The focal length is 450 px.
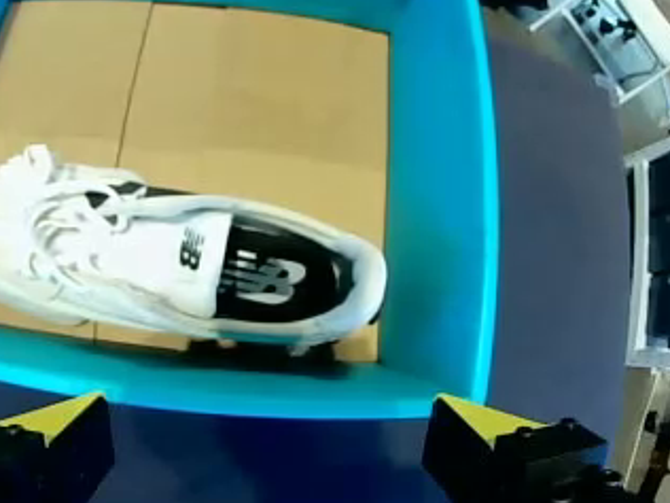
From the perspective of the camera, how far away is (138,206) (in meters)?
0.21

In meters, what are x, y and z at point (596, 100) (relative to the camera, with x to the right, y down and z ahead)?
(0.322, -0.174, 0.450)

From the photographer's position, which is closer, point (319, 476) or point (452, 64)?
point (452, 64)

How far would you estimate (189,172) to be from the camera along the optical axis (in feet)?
1.03

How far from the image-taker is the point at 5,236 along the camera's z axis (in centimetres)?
20.7

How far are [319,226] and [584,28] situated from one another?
200.3cm

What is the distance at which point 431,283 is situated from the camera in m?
0.27

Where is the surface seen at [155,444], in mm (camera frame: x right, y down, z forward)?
(-127, 144, 287)

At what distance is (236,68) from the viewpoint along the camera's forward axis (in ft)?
1.08

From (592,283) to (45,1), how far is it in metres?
0.59

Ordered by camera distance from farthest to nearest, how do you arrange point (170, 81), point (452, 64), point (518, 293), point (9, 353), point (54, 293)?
point (518, 293) → point (170, 81) → point (452, 64) → point (54, 293) → point (9, 353)

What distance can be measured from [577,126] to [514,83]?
0.313ft

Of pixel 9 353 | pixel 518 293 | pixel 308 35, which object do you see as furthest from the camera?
pixel 518 293

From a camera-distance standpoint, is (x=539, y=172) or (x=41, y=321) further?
(x=539, y=172)

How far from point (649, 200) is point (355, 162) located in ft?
5.04

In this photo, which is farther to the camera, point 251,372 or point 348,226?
point 348,226

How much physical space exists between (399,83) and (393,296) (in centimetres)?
16.9

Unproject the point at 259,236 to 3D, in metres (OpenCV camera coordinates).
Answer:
(-0.046, -0.009, 0.270)

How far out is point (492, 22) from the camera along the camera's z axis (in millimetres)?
1436

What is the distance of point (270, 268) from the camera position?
0.893 ft

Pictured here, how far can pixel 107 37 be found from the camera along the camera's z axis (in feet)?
0.99

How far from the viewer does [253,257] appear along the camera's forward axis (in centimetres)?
27.2

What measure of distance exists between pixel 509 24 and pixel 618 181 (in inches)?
52.08
